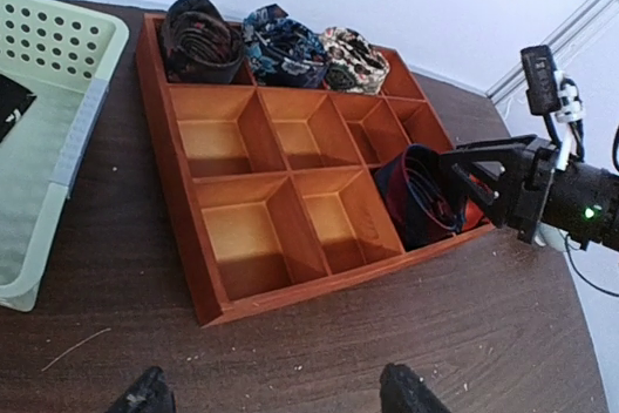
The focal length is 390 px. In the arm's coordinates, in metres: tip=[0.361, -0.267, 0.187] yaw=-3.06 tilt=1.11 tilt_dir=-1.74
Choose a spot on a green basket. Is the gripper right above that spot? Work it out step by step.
Green basket: at (29, 32)
Going straight down, the gripper lands at: (159, 403)
Gap right in the image ~ -0.164 m
Gap up in the image ~ 0.233 m
Image right, in the arm's axes = (cos(yaw), sin(yaw)) = (cos(-3.06), sin(-3.06)) = (-0.997, -0.082)
Image up, in the arm's axes = (-sin(yaw), cos(yaw)) = (0.082, -0.997)
Move = gap right * image right + gap up * image up = -0.164 * (-0.997, -0.082) + 0.233 * (0.082, -0.997) = (0.183, -0.219) m
Goal = tip + move = (0.361, -0.267) + (0.183, -0.219) = (0.544, -0.486) m
Distance to move = sqrt(0.183**2 + (-0.219)**2) = 0.285 m
Lined up (within 0.02 m)? 0.285 >= 0.02, so no
